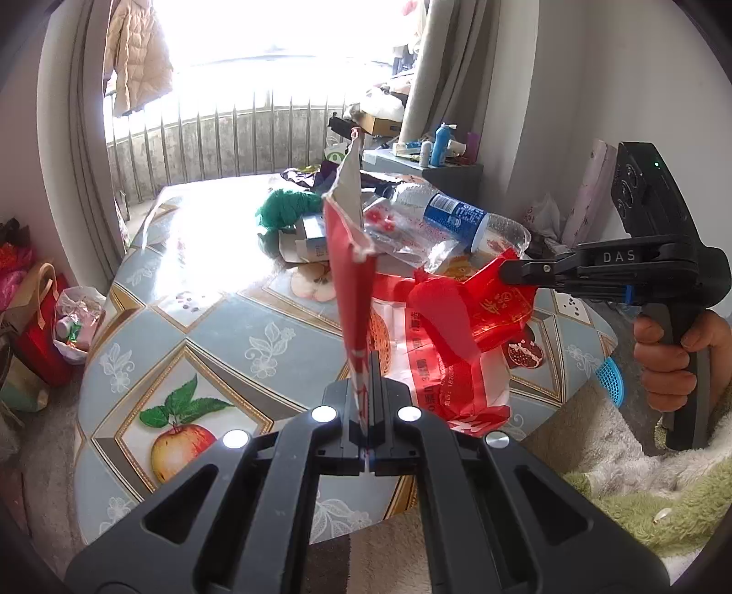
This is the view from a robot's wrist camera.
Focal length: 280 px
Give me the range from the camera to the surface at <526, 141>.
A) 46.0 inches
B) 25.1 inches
A
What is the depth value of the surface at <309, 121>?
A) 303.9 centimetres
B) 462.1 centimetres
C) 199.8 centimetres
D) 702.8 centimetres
C
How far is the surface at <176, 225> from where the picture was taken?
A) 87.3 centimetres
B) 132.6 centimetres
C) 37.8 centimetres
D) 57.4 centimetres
C
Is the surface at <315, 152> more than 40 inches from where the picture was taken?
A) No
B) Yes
B
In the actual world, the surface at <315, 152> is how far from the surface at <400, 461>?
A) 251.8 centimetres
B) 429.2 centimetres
A
